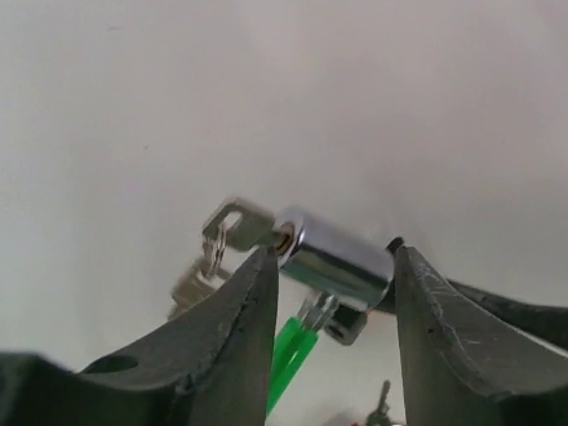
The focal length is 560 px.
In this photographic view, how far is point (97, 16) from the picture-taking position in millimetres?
461

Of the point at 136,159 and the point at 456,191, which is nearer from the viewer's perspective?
the point at 456,191

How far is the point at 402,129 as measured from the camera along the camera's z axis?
1.308 ft

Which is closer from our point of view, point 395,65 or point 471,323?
point 471,323

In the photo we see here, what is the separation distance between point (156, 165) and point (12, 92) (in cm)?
13.4

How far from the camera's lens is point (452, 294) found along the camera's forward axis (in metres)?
0.11

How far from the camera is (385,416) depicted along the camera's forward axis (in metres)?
0.33

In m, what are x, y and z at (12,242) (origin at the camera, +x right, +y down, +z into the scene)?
(-0.183, 0.019, 0.399)

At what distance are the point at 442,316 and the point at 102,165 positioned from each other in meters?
0.35

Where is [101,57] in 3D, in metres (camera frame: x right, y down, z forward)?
(-0.141, -0.122, 0.446)

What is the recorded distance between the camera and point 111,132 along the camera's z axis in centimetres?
42.2

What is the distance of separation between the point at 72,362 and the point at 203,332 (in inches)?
0.94

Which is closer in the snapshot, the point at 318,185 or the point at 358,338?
the point at 358,338

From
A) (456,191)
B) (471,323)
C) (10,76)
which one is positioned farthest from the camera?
(10,76)

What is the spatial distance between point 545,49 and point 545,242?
16.0 centimetres

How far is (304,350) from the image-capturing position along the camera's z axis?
18.9cm

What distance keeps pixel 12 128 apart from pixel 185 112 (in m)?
0.13

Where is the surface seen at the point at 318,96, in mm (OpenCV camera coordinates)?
(27, -88, 415)

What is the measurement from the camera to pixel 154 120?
422 mm

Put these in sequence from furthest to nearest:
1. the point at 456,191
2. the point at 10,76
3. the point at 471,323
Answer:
the point at 10,76 → the point at 456,191 → the point at 471,323

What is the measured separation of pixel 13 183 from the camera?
1.361 ft

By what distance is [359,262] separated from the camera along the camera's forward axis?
0.18m

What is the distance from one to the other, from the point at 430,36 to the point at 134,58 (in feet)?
0.76
